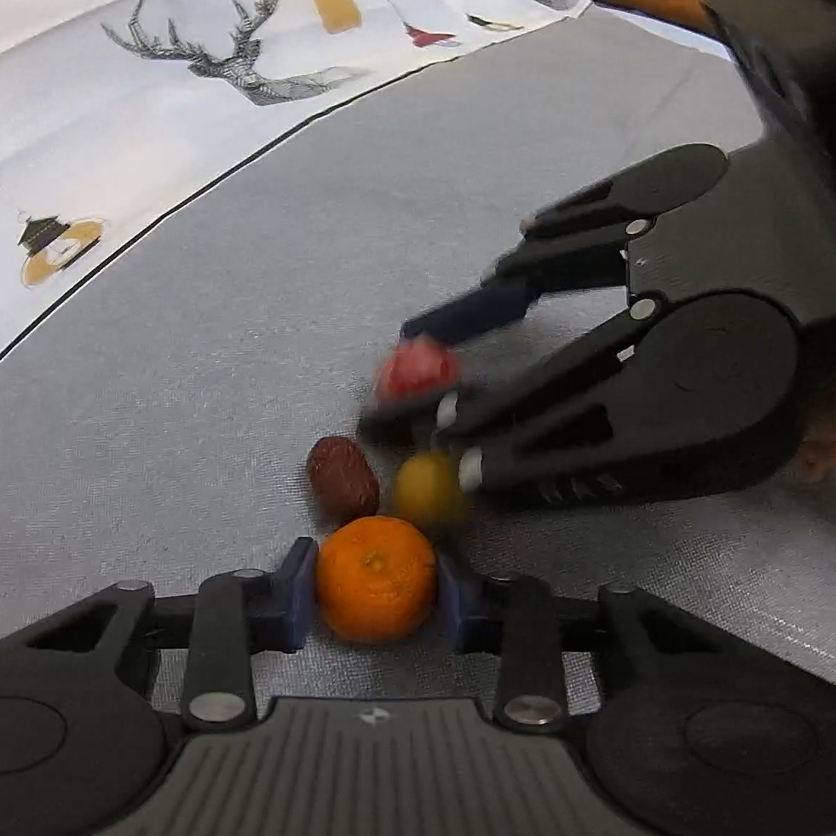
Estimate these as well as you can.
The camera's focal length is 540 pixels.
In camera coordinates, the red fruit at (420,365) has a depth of 171 millimeters.
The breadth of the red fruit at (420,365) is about 26 millimeters.
